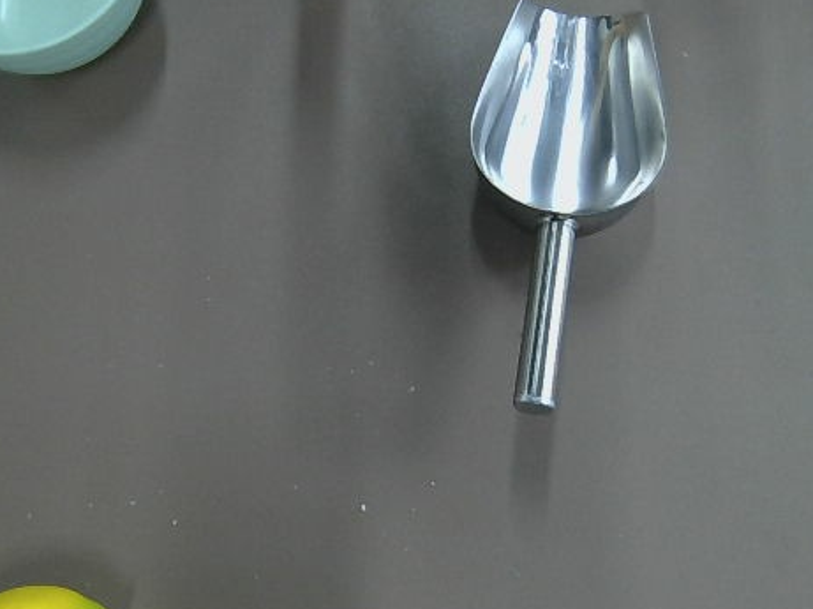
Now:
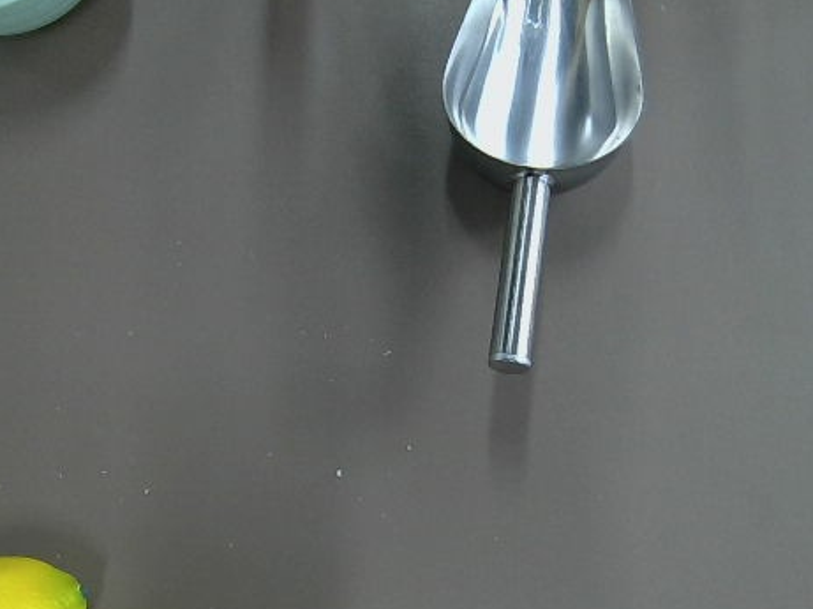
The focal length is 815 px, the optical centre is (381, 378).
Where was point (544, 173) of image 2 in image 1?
[568, 218]
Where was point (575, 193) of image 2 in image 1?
[599, 235]
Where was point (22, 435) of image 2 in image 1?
[53, 464]
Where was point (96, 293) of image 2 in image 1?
[127, 326]
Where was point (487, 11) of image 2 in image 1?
[514, 54]
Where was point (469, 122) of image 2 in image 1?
[496, 166]
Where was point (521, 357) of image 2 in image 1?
[545, 399]
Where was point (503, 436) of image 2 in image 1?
[525, 473]
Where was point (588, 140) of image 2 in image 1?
[611, 184]
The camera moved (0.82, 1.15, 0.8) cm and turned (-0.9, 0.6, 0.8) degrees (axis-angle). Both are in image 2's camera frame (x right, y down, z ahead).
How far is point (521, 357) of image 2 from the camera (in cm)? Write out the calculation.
Same point in image 1: (545, 399)
Lens distortion: small
With the camera's turn undone = (545, 399) rotated by (0.9, -0.6, -0.8) degrees = (536, 384)
Disparity in y = 384 - 357 = 27 px
Pixels from centre = 384 - 378 = 6 px
Depth = (focal length * move down - pixels from centre * move ahead) / disparity = (815 * 1.15 - 6 * 0.8) / 27 = (937.25 - 4.8) / 27 = 932.45 / 27 = 34.5 cm
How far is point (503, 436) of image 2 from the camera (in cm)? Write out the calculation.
Same point in image 1: (525, 473)
Lens distortion: small
With the camera's turn undone = (525, 473) rotated by (0.9, -0.6, -0.8) degrees = (517, 458)
Disparity in y = 458 - 436 = 22 px
Pixels from centre = 458 - 378 = 80 px
Depth = (focal length * move down - pixels from centre * move ahead) / disparity = (815 * 1.15 - 80 * 0.8) / 22 = (937.25 - 64) / 22 = 873.25 / 22 = 39.7 cm
